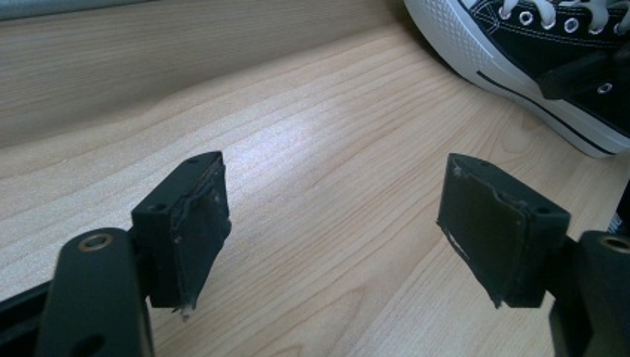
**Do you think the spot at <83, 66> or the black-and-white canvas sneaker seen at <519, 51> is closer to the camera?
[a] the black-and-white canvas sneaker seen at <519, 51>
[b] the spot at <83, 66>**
b

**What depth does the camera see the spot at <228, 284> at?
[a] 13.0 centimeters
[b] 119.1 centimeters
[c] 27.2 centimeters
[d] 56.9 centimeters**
a

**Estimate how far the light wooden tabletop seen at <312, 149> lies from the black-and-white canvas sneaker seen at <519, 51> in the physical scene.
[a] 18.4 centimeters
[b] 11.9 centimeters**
a

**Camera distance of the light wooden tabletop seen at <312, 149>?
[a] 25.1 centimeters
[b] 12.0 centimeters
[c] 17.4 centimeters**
c

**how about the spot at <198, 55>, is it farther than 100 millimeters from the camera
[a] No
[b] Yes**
b

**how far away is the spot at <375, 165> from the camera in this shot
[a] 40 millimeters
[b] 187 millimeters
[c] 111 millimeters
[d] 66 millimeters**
b

